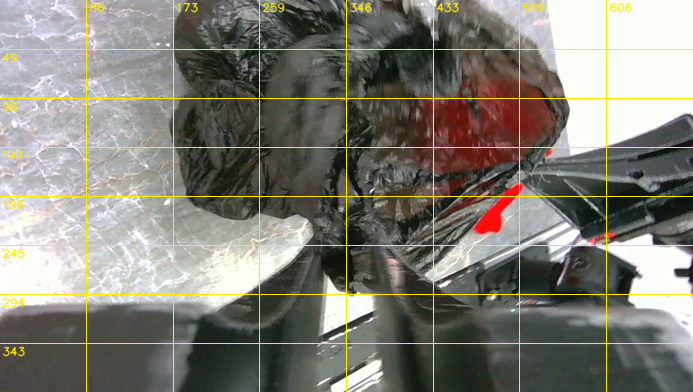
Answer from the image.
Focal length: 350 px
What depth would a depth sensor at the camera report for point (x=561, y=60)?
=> Point (x=561, y=60) sits 715 mm from the camera.
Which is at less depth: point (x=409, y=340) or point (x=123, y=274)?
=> Of point (x=409, y=340) and point (x=123, y=274), the camera is closer to point (x=409, y=340).
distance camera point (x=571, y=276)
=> From the lens, point (x=571, y=276) is about 453 mm away.
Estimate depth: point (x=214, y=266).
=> Point (x=214, y=266) is at a depth of 304 mm.
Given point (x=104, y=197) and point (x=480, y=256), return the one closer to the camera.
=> Comparing how far point (x=104, y=197) and point (x=480, y=256) are from the camera, the nearer is point (x=104, y=197).
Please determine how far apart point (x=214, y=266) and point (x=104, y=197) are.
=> The distance from point (x=214, y=266) to point (x=104, y=197) is 99 mm.
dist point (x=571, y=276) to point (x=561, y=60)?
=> In the real scene, point (x=571, y=276) and point (x=561, y=60) are separated by 485 mm, point to point.
